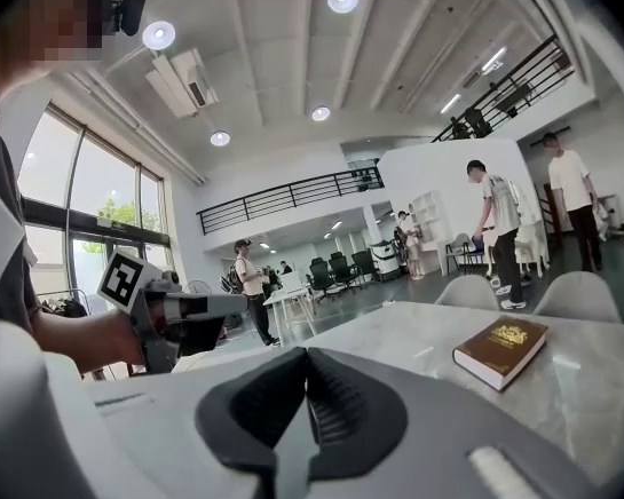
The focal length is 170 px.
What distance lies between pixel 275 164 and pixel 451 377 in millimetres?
6264

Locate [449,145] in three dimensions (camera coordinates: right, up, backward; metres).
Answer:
(2.907, 2.239, -2.836)

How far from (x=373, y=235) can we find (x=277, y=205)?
3.174 metres

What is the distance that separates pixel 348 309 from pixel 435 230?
2.871m

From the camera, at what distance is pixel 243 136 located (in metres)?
5.386

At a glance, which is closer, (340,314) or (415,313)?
(415,313)

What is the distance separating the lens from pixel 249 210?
524.7 cm

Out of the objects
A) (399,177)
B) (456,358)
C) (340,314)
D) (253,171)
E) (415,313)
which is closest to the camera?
(456,358)

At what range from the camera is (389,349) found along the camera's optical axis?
503 millimetres

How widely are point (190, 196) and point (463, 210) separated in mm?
7373

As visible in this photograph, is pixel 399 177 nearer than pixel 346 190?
Yes

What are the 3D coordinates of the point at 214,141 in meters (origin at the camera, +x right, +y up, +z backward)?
(-2.648, 3.037, -3.988)

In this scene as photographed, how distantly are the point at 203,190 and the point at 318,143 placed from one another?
4322 millimetres

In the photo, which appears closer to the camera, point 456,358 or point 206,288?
point 456,358

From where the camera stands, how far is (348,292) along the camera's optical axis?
4.652 meters

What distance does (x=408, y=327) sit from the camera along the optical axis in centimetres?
60.3

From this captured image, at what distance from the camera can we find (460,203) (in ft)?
9.768

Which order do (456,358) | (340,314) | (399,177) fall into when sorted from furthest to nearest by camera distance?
(399,177) → (340,314) → (456,358)

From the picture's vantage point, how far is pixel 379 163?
213.06 inches

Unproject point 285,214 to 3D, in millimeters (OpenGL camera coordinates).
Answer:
(-800, 1074, -5201)

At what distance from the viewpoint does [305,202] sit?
5.441 m

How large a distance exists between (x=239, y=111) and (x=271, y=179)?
2.445 metres

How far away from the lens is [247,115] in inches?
182.82
